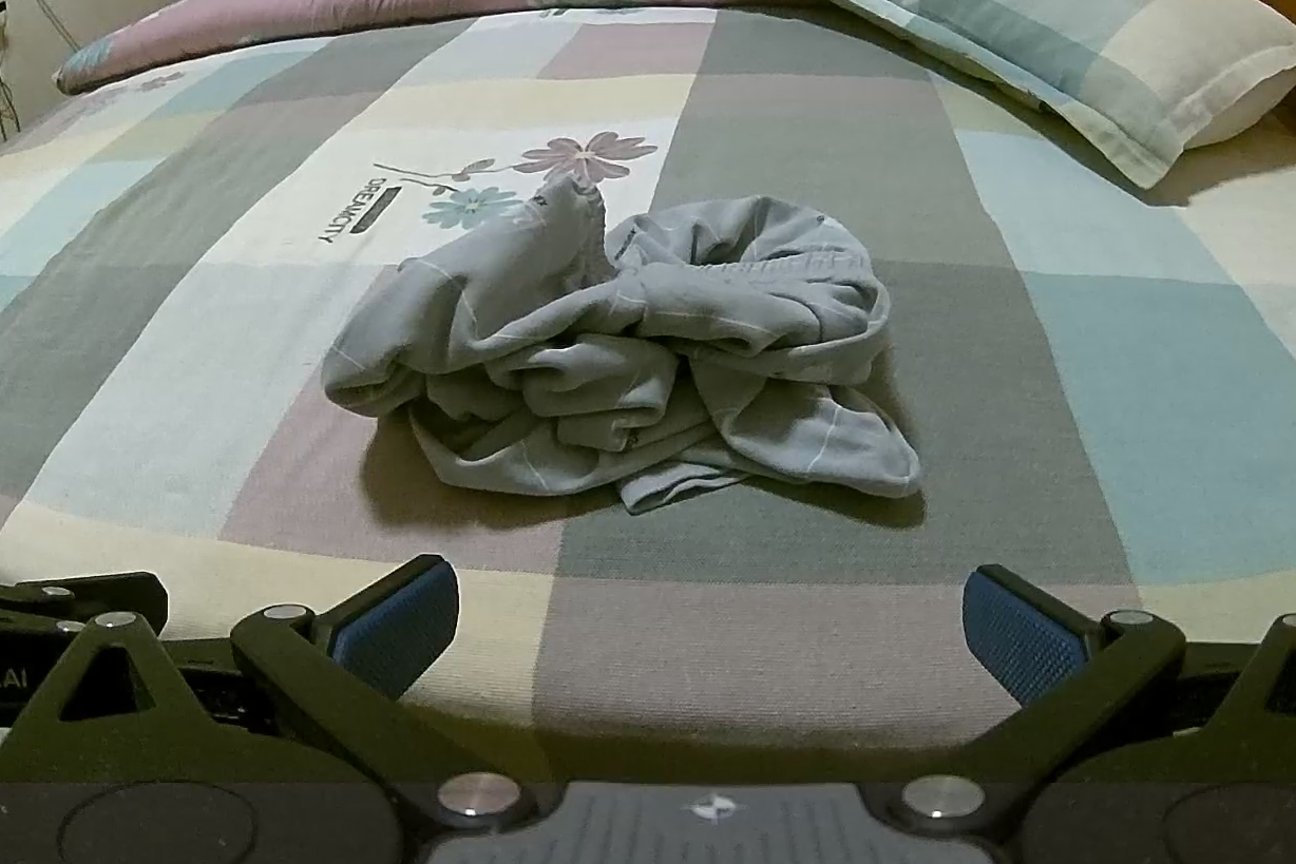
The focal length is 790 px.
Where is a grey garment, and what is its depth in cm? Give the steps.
Pixel: (697, 348)
Edges: (352, 318), (869, 371)
Size in the image = √((869 − 352)² + (371 − 318)²) = 520 px
Physical size ≈ 21.9 cm
Depth = focal length × physical size / size in the image = 790 × 21.9 / 520 = 33.3 cm
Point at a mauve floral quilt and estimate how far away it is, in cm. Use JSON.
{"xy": [1213, 400], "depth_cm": 37.1}
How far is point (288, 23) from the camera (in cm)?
102.0
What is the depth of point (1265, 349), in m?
0.402
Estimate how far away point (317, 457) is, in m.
0.351
